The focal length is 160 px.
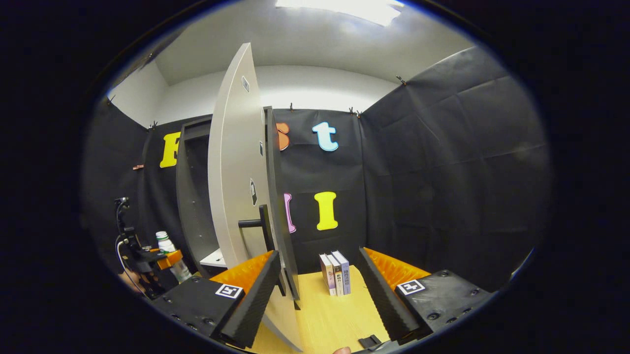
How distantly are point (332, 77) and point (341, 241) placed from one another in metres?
1.73

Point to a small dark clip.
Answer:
(368, 340)

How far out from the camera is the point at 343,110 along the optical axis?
1.17 m

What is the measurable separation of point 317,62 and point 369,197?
172.0 centimetres

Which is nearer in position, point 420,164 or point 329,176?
point 420,164

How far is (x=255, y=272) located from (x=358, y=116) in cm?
132.2

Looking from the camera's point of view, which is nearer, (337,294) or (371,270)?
(371,270)

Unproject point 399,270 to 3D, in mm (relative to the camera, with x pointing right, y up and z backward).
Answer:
(59, -71, -82)

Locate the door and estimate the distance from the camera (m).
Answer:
(236,162), 0.161 m

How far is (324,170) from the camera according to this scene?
1044 millimetres

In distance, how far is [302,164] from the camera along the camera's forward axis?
1.01 metres

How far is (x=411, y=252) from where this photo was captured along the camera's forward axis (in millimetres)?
642

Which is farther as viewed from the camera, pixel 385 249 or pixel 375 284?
pixel 385 249

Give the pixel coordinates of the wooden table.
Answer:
(330, 314)

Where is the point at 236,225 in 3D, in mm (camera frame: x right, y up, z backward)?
(-77, -50, -135)

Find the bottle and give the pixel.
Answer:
(164, 243)

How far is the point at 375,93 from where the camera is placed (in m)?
1.38

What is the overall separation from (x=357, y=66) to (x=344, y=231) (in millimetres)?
2004

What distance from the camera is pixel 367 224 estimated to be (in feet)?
3.49

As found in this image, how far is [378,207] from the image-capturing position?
954 millimetres

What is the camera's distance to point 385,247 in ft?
2.81
